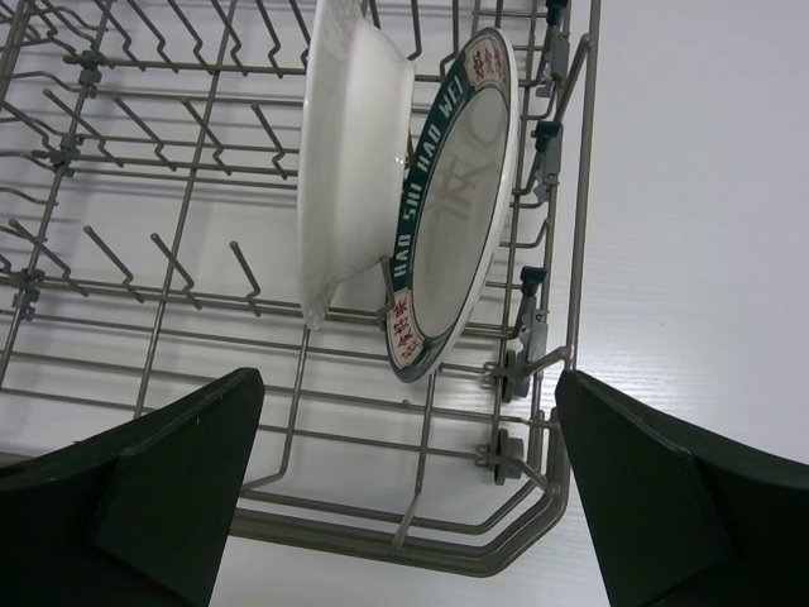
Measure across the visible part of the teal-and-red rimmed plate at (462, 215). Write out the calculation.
True span ≈ 16.5 cm
Edge pixels: (408, 382), (498, 30)
Span in pixels = √((498 - 408)² + (382 - 30)²) = 363 px
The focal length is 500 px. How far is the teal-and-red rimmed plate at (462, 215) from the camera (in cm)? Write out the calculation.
Distance from the camera = focal length · true span / span in pixels = 500 · 16.5 / 363 = 22.7 cm
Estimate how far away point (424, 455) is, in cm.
33.3
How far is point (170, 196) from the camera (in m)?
0.40
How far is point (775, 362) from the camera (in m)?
0.34
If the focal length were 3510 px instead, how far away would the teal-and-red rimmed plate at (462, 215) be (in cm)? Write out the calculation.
Distance from the camera = focal length · true span / span in pixels = 3510 · 16.5 / 363 = 159.5 cm
